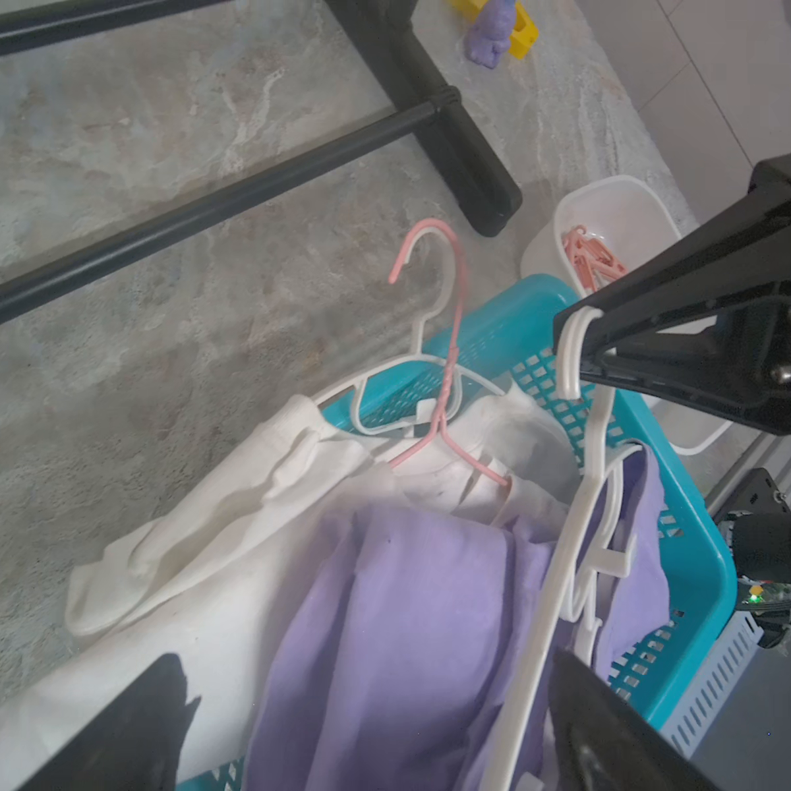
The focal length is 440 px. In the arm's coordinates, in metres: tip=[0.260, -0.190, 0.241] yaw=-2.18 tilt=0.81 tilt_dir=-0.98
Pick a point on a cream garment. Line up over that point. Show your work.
Cream garment: pixel (215, 616)
Spot straight below the gripper: (300, 616)
Offset right in the image ≈ -0.029 m
Offset up in the image ≈ -0.001 m
Image right, in the arm's axes = (cos(yaw), sin(yaw)) = (cos(-2.18), sin(-2.18)) = (-0.572, -0.820)
Image up, in the arm's axes = (-sin(yaw), cos(yaw)) = (0.820, -0.572)
Move = offset right × image right + offset up × image up = -0.029 × (-0.572, -0.820) + (-0.001) × (0.820, -0.572) = (0.016, 0.024) m
Goal = tip + move = (0.260, -0.190) + (0.016, 0.024) = (0.276, -0.166) m
Distance to move = √(0.016² + 0.024²) = 0.029 m
Lined up before moving (within 0.02 m)? 0.029 ≥ 0.02, so no
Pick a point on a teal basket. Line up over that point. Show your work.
Teal basket: pixel (699, 600)
Spot straight below the gripper: (300, 616)
Offset right in the image ≈ 0.297 m
Offset up in the image ≈ -0.013 m, after correcting for the viewing angle (in raw pixels, the point is above the landing spot)
Image right, in the arm's axes = (cos(yaw), sin(yaw)) = (cos(-2.18), sin(-2.18)) = (-0.572, -0.820)
Image up, in the arm's axes = (-sin(yaw), cos(yaw)) = (0.820, -0.572)
Move = offset right × image right + offset up × image up = 0.297 × (-0.572, -0.820) + (-0.013) × (0.820, -0.572) = (-0.181, -0.236) m
Goal = tip + move = (0.260, -0.190) + (-0.181, -0.236) = (0.079, -0.426) m
Distance to move = √((-0.181)² + (-0.236)²) = 0.297 m
Lined up before moving (within 0.02 m)? 0.297 ≥ 0.02, so no
